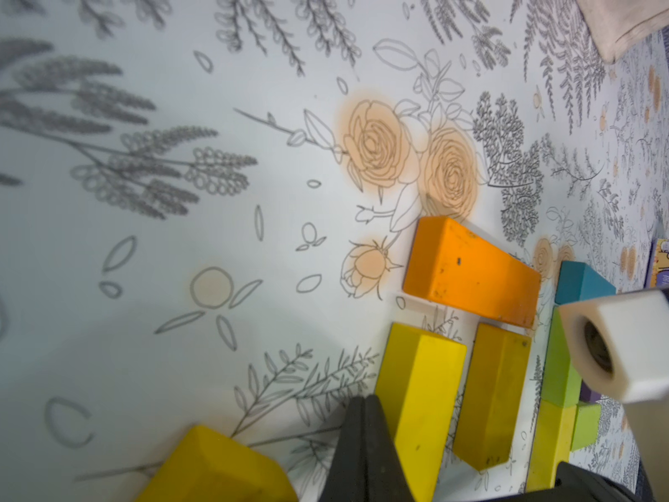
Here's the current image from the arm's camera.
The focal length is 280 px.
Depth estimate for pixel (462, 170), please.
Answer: Approx. 0.120m.
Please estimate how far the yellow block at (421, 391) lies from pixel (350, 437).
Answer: Approx. 0.031m.
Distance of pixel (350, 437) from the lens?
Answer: Approx. 0.075m.
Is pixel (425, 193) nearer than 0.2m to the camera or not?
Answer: Yes.
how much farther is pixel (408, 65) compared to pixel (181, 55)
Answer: Approx. 0.034m.
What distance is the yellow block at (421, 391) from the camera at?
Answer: Approx. 0.094m.
